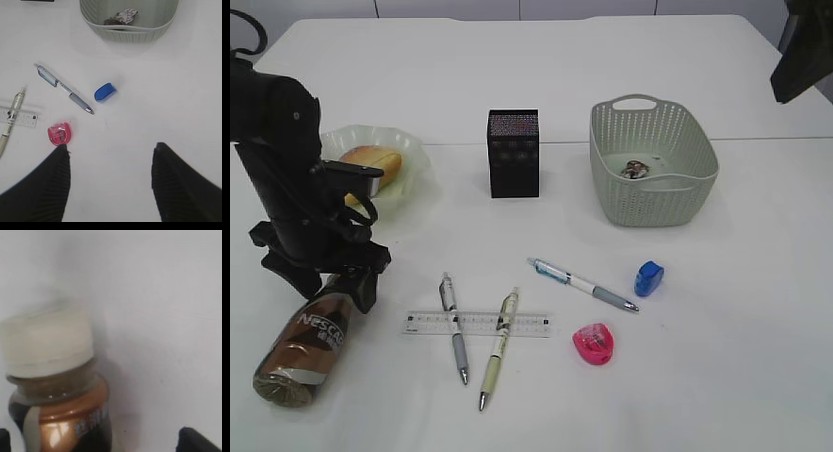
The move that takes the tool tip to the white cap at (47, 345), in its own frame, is 0.6 in left, 1.8 in up and 0.4 in back.
